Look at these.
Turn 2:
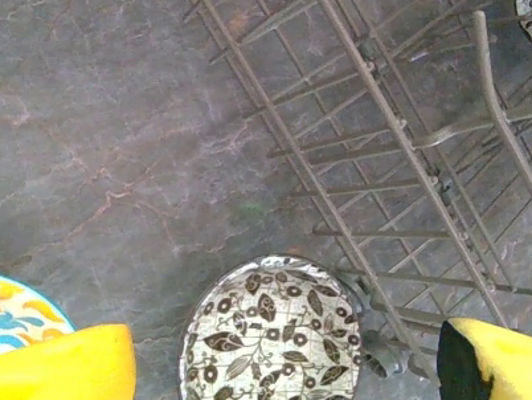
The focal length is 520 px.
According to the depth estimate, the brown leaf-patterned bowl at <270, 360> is 348 millimeters from the camera.
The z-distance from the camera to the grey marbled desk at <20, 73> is 300 millimeters.
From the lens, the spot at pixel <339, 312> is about 330 millimeters away.
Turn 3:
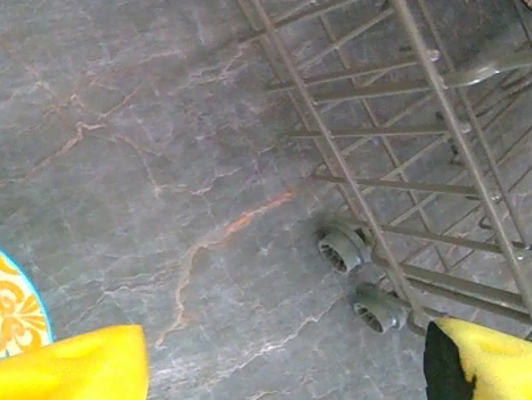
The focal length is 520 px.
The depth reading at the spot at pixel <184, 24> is 296 millimeters.
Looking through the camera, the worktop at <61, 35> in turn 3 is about 267 millimeters away.
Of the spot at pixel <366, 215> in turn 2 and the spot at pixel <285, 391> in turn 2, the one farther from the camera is the spot at pixel <366, 215> in turn 2.
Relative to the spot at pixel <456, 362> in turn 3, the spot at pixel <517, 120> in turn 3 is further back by 353 millimeters.
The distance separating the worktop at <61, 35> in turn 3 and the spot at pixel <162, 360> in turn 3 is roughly 188 millimeters.
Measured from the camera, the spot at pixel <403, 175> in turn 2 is 423 millimeters away.
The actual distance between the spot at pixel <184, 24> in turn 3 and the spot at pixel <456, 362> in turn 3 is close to 262 millimeters.
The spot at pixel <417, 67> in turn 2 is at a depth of 440 millimeters.
